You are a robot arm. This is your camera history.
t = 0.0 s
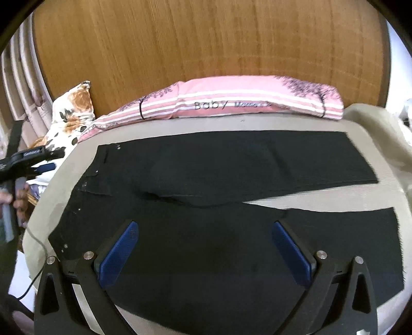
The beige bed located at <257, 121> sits 0.406 m from the camera.
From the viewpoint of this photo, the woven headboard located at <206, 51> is 0.448 m away.
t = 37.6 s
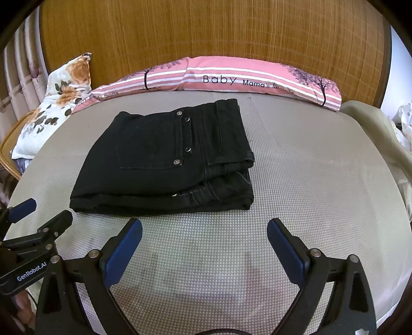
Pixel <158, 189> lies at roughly 0.197 m from the camera.
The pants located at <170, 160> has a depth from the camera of 0.222 m.
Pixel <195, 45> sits 0.479 m from the camera.
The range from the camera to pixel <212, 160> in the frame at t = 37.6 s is 0.209 m.
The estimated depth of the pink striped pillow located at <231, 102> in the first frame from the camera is 0.404 m.
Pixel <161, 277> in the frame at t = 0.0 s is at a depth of 0.177 m.
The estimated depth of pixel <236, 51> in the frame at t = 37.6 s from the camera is 0.481 m.
